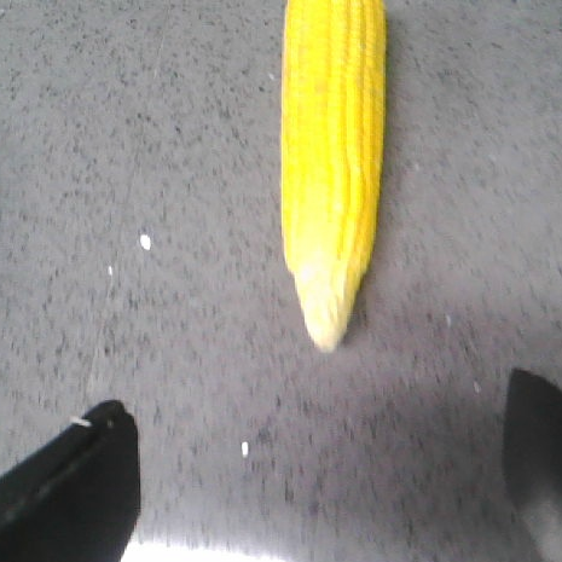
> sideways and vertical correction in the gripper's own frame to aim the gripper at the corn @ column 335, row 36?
0.005 metres right; 0.077 metres up
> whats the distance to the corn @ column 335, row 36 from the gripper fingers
0.214 metres
